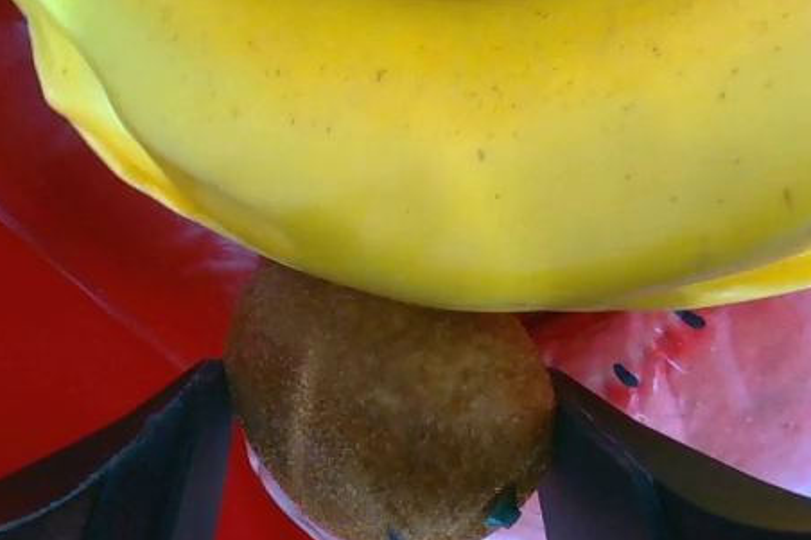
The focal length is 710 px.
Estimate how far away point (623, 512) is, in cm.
8.9
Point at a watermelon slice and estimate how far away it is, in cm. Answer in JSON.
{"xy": [776, 384], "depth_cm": 13.7}
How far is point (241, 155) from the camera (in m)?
0.082
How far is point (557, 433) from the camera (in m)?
0.121
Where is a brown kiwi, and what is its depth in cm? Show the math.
Pixel: (401, 418)
Endpoints: (231, 388), (549, 458)
Size in the image = √((549 − 231)² + (458 − 388)²) = 326 px
True size ≈ 5.8 cm
Depth = focal length × true size / size in the image = 710 × 5.8 / 326 = 12.6 cm
